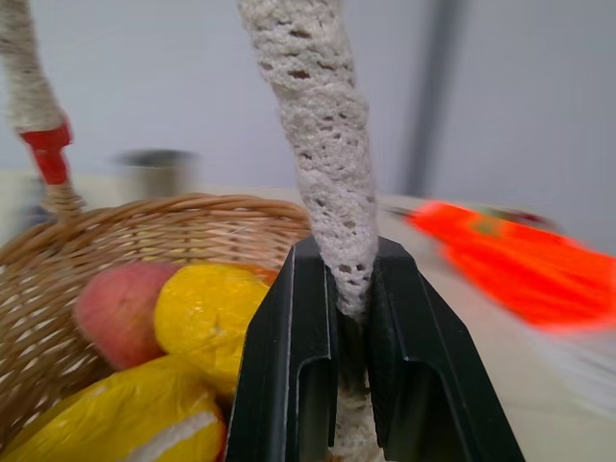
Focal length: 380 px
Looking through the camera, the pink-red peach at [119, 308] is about 0.187 m away.
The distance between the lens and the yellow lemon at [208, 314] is 0.165 m.
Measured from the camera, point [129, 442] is 0.149 m away.
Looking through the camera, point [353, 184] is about 0.065 m away.
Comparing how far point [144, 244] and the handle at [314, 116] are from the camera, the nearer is the handle at [314, 116].
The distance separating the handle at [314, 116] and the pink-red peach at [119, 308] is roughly 0.165 m.
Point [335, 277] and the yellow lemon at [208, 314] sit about 0.110 m from each other.
